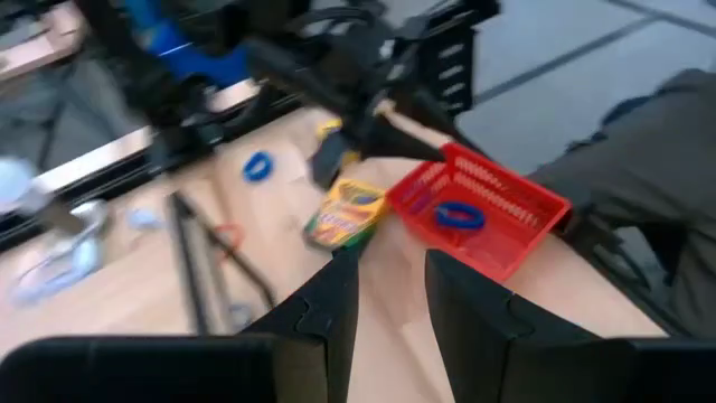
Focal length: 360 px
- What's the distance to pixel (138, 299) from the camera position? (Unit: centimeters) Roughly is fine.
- 27 cm
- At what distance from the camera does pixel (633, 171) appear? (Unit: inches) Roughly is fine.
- 25 in
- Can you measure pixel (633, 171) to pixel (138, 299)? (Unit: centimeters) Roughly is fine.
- 77 cm
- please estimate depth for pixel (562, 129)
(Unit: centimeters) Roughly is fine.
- 160 cm
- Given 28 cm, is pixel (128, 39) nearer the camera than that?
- No
